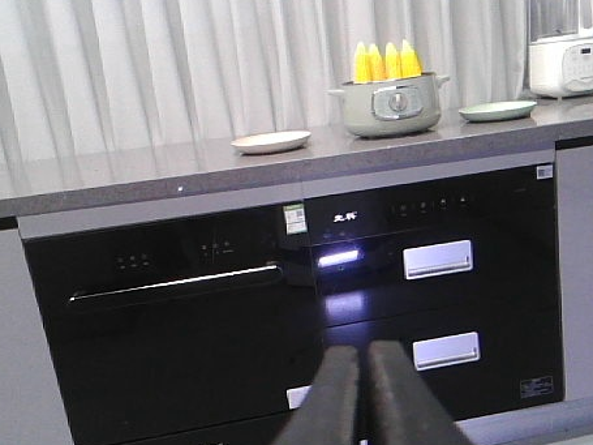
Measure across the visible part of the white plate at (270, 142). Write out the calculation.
Physical span ≈ 16.6 cm
Edge pixels: (237, 147), (308, 137)
Apparent span = sqrt((308 - 237)^2 + (147 - 137)^2) = 72 px
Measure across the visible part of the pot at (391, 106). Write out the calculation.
Physical span ≈ 23.0 cm
Edge pixels: (343, 112), (439, 101)
Apparent span = sqrt((439 - 343)^2 + (112 - 101)^2) = 97 px
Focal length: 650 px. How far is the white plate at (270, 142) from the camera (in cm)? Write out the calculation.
Distance from the camera = focal length * physical span / apparent span = 650 * 16.6 / 72 = 149.9 cm
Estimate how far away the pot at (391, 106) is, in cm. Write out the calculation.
Distance from the camera = focal length * physical span / apparent span = 650 * 23.0 / 97 = 154.1 cm
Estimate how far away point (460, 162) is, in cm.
145.4
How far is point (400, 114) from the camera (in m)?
1.490
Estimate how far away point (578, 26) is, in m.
1.917
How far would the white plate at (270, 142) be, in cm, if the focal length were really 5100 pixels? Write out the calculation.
Distance from the camera = focal length * physical span / apparent span = 5100 * 16.6 / 72 = 1175.8 cm
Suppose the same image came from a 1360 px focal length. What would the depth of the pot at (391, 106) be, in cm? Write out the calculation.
Distance from the camera = focal length * physical span / apparent span = 1360 * 23.0 / 97 = 322.5 cm
